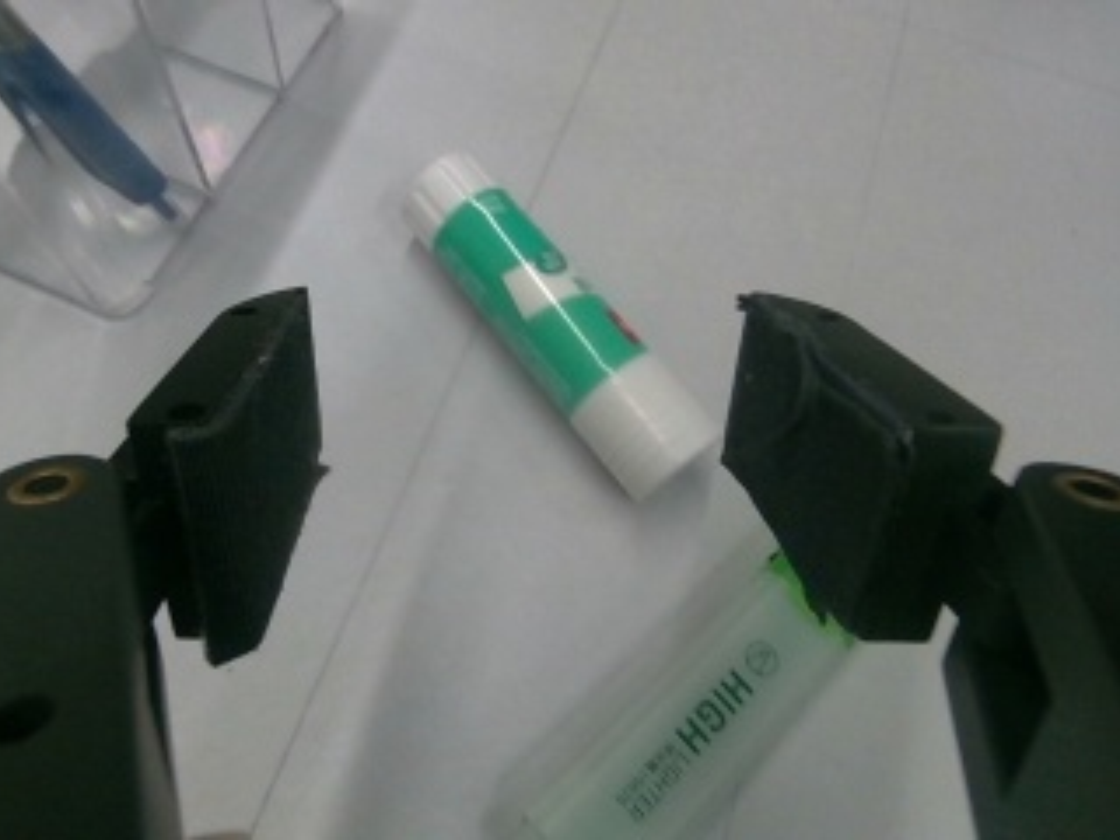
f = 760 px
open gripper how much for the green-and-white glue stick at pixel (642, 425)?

Looks like 0.022 meters.

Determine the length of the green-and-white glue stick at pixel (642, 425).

About 0.093 meters, I think.

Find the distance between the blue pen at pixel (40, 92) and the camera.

Around 0.138 meters.

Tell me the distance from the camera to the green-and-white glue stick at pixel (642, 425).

The depth is 0.168 meters.

